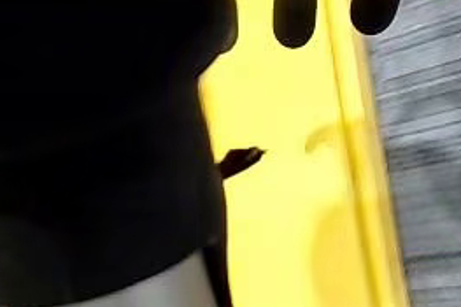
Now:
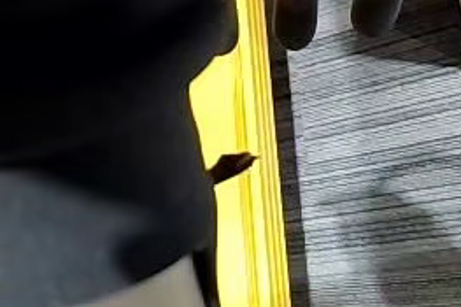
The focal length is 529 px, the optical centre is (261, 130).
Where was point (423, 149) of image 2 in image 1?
out of view
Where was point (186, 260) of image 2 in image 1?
on the gripper
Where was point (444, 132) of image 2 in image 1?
out of view
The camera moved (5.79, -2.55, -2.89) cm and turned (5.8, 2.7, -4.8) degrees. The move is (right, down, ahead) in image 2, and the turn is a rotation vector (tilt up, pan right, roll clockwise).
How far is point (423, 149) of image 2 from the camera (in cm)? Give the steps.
In image 1: out of view, so can't triangulate
Depth ≈ 58.5 cm
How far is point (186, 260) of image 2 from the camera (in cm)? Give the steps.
In image 1: it moves with the camera, so can't triangulate
Depth ≈ 6.8 cm
